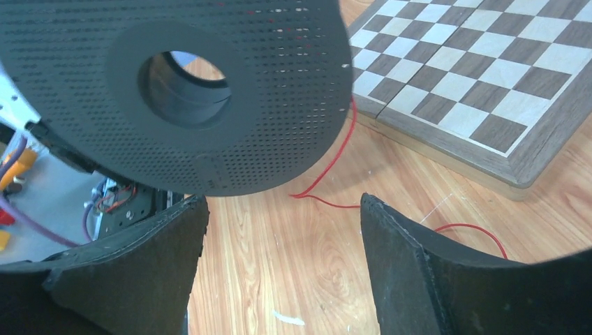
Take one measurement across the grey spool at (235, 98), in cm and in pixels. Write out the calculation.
Actual span ≈ 19.1 cm
Opposite edges: (26, 98), (350, 98)
Apparent span = 350 − 26 = 324 px
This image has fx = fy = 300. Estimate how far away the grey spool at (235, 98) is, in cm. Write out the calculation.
Distance from the camera = focal length × actual span ÷ apparent span = 300 × 19.1 ÷ 324 = 17.7 cm
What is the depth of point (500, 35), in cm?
29.8
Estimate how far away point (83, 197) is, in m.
0.524
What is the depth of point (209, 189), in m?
0.236
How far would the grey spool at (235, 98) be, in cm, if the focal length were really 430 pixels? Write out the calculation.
Distance from the camera = focal length × actual span ÷ apparent span = 430 × 19.1 ÷ 324 = 25.3 cm
